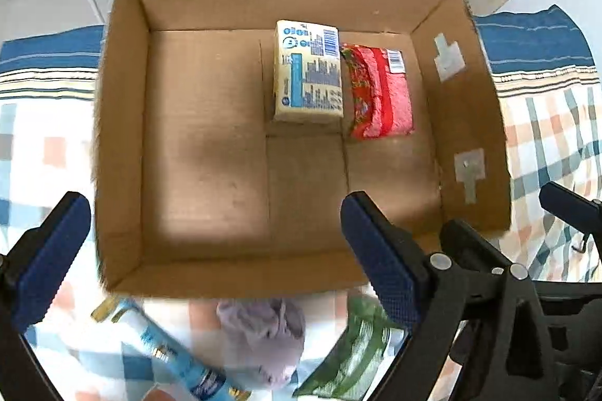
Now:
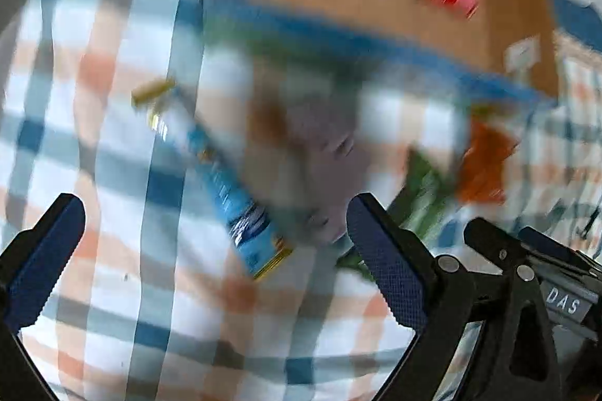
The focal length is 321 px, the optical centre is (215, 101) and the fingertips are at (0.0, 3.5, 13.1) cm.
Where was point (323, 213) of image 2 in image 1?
[269, 369]
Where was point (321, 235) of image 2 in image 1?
[270, 384]
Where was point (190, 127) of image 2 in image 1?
[143, 330]
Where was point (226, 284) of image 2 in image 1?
out of view
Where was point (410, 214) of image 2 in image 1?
[351, 354]
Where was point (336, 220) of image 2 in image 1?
[281, 372]
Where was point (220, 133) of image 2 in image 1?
[168, 327]
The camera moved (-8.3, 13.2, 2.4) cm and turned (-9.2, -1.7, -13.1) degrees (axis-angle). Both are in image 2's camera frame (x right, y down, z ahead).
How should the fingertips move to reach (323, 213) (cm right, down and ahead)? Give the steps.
Same point in image 1: (269, 369)
Lens distortion: too large to triangulate
Depth by eye ~ 23.6 cm
Right of the camera ~ 8.7 cm
Down from the camera ~ 9.0 cm
Offset = (right, down, depth) - fingertips = (8.7, 9.0, 23.6) - (0.0, 3.5, 13.1) = (8.7, 5.5, 10.5) cm
Between the fingers? no
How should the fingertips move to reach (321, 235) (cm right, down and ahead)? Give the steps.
Same point in image 1: (270, 384)
Lens distortion: too large to triangulate
Depth by eye ~ 23.3 cm
Right of the camera ~ 8.5 cm
Down from the camera ~ 10.9 cm
Offset = (right, down, depth) - fingertips = (8.5, 10.9, 23.3) - (0.0, 3.5, 13.1) = (8.5, 7.4, 10.2) cm
Between the fingers? no
